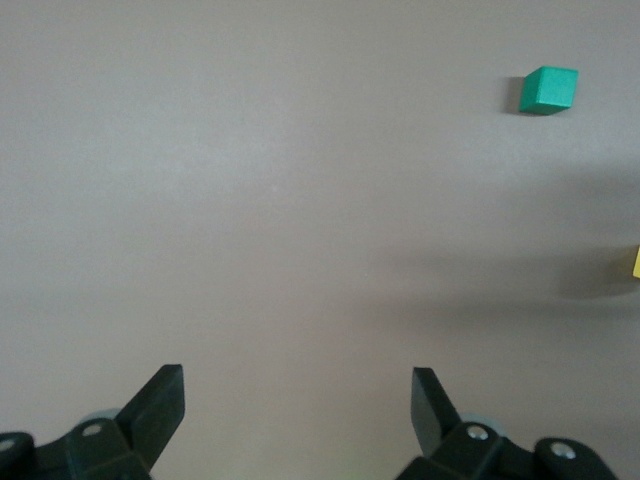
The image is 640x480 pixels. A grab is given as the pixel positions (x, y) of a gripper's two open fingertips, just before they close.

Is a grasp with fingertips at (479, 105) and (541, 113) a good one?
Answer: No

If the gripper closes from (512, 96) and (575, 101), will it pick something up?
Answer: Yes

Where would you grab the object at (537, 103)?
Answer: [[543, 63], [552, 122]]

